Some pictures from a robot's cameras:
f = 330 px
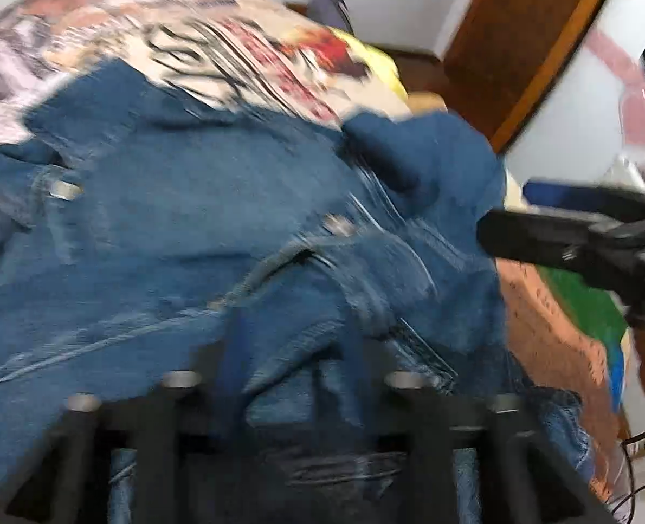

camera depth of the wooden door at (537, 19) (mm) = 1131
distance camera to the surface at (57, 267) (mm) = 183
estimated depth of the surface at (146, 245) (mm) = 208
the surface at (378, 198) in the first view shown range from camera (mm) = 286
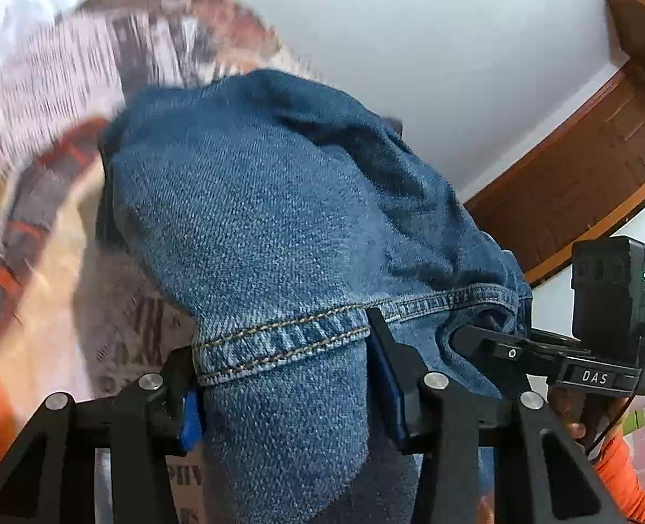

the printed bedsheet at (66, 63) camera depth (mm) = 272
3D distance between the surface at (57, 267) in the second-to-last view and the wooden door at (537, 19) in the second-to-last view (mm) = 2088
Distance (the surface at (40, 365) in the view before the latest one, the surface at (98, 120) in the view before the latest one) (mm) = 198
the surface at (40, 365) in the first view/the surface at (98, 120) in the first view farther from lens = surface at (98, 120) in the first view
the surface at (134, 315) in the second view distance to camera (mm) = 235
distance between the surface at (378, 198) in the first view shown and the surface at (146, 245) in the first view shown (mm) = 193
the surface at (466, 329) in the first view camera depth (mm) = 201
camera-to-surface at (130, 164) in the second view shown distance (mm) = 106
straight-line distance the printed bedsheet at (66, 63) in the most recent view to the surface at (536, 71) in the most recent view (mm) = 2233
